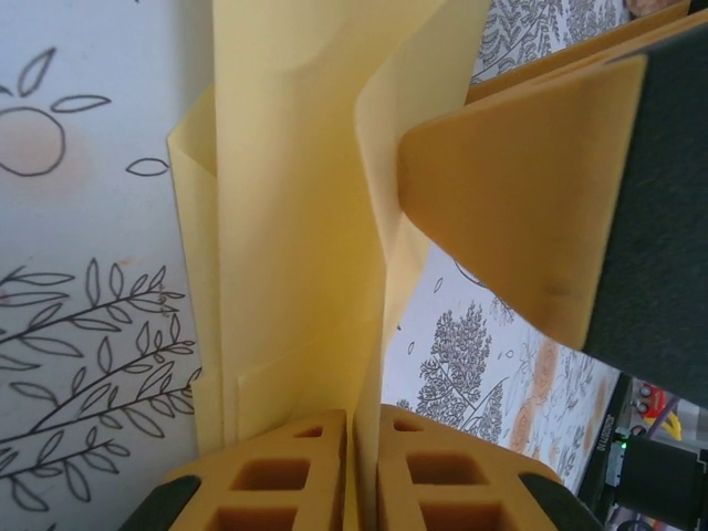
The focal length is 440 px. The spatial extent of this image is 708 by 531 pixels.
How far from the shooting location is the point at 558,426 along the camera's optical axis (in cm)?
26.4

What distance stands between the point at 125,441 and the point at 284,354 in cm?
3.1

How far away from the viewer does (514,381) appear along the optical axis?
19.5 cm

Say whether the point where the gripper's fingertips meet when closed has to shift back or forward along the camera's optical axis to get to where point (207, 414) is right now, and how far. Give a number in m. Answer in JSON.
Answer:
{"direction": "back", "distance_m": 0.018}

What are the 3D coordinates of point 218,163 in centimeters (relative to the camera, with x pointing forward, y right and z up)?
(7.1, -2.1, 1.7)

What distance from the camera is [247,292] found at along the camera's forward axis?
0.078m

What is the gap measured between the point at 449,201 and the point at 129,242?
0.049m

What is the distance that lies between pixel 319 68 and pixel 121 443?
0.238 ft

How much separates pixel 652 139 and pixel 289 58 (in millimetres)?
59

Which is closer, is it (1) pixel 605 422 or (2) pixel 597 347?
(2) pixel 597 347

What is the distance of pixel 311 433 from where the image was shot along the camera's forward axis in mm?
80

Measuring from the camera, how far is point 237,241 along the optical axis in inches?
2.95

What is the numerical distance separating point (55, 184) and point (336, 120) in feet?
0.170

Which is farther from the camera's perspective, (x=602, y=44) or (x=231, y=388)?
(x=602, y=44)

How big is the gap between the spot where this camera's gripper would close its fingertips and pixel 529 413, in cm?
15.5

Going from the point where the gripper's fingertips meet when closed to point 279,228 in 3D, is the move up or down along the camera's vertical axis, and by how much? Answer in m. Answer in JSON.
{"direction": "up", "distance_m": 0.042}

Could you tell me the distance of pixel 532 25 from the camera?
0.559 feet

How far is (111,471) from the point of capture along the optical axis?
2.51 inches

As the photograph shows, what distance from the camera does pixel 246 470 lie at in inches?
2.70

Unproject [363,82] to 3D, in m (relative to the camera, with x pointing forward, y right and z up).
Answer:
(0.092, 0.003, 0.039)

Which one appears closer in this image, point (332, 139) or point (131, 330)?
point (131, 330)

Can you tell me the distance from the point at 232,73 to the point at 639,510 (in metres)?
0.447

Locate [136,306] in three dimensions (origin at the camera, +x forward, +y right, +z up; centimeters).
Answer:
(6.4, -3.2, -0.6)

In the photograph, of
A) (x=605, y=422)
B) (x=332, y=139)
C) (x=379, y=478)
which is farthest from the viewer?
(x=605, y=422)

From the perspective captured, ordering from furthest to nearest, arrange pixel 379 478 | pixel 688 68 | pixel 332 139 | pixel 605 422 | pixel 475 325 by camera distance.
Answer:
pixel 605 422, pixel 475 325, pixel 332 139, pixel 379 478, pixel 688 68

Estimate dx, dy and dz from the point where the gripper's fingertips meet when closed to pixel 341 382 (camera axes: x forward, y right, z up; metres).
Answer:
(0.004, -0.004, 0.009)

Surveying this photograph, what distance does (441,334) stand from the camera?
0.452 ft
